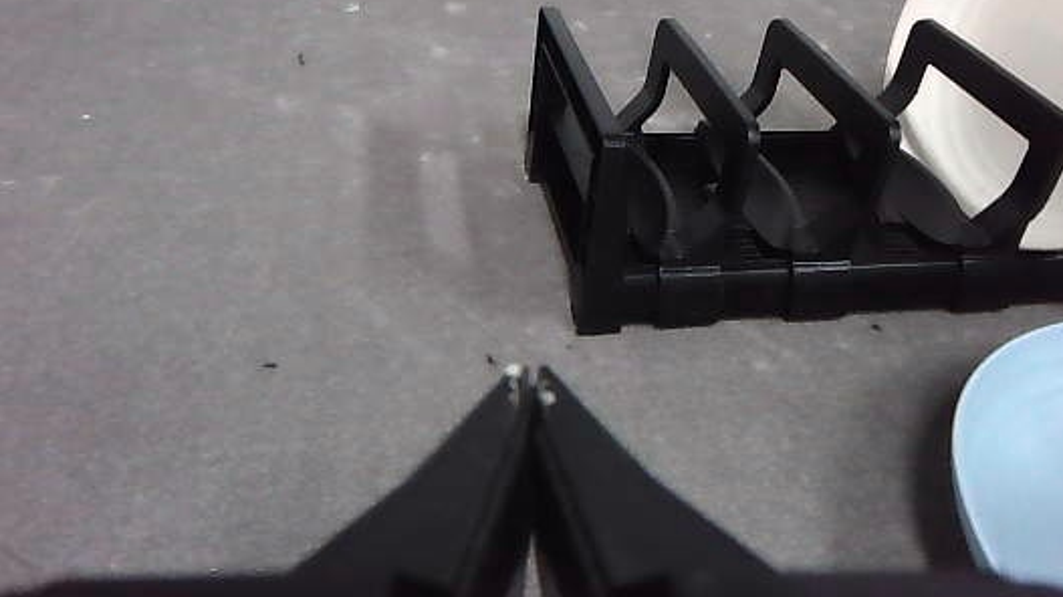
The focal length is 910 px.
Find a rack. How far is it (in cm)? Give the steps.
Pixel: (723, 220)
Endpoints: (527, 170), (1061, 170)
Size in pixels = 1061 - 527 = 534 px
Real size: about 20.7 cm
Distance from the camera = focal length * real size / size in pixels = 910 * 20.7 / 534 = 35.3 cm
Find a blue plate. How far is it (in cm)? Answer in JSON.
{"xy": [1059, 414], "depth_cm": 30.3}
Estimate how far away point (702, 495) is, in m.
0.269
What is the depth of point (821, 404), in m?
0.306
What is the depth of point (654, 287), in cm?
32.4
